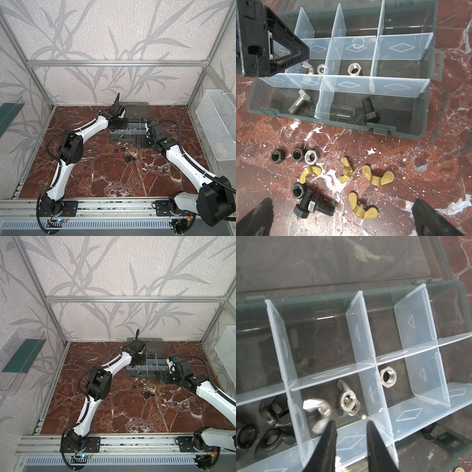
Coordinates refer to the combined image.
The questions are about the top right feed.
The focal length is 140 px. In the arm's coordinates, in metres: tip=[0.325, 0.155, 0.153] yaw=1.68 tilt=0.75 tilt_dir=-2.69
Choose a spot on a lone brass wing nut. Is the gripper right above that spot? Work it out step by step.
Lone brass wing nut: pixel (377, 179)
Going straight down, the gripper lands at: (365, 179)
Error right in the image ≈ 0.019 m
Error up in the image ≈ 0.003 m
Image right, in the arm's axes = (cos(yaw), sin(yaw)) = (cos(1.68), sin(1.68)) = (-0.109, 0.994)
Image up, in the arm's axes = (-sin(yaw), cos(yaw)) = (-0.994, -0.109)
Move = error right × image right + error up × image up = 0.019 × (-0.109, 0.994) + 0.003 × (-0.994, -0.109) = (-0.005, 0.019) m
New position = tip + move = (0.325, 0.155) + (-0.005, 0.019) = (0.320, 0.174) m
Distance to move = √((-0.005)² + 0.019²) = 0.01965 m
Lined up (within 0.02 m)? 0.01965 < 0.02, so yes
